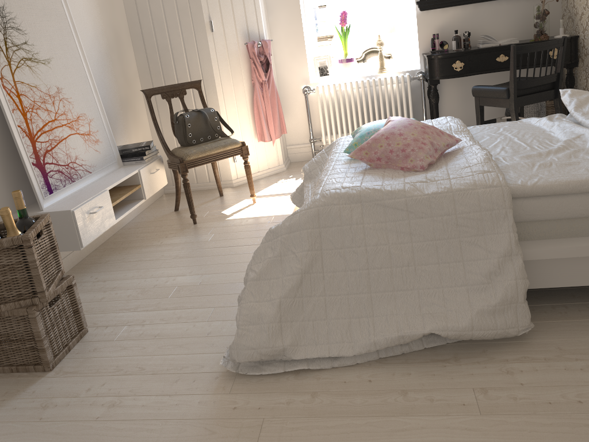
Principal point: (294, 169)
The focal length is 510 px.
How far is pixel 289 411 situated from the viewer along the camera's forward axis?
154 cm

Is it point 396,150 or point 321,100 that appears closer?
point 396,150

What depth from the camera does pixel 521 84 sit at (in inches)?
130

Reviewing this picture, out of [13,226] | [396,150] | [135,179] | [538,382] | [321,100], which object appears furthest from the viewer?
[321,100]

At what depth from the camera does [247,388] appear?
1.67 metres

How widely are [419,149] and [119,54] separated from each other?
2568 mm

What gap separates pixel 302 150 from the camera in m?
4.64

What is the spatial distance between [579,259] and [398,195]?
25.8 inches

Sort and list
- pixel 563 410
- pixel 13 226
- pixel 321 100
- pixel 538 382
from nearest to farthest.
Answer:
pixel 563 410, pixel 538 382, pixel 13 226, pixel 321 100

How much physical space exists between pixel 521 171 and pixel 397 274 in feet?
2.06

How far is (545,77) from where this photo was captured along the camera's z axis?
3341 mm

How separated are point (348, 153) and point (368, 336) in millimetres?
929

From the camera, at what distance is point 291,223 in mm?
1893

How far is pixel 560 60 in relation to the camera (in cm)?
339

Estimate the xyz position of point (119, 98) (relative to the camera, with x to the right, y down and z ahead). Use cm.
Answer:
(-126, -51, 367)

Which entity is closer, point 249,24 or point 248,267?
point 248,267

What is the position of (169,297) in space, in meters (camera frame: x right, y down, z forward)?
(-0.59, 0.60, 2.38)

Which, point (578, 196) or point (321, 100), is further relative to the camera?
point (321, 100)

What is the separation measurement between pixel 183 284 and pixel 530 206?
63.3 inches

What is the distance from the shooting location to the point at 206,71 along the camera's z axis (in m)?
3.92

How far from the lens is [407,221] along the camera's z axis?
5.93ft

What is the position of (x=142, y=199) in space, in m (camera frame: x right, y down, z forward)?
(-0.95, 0.18, 3.18)

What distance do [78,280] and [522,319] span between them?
7.15ft
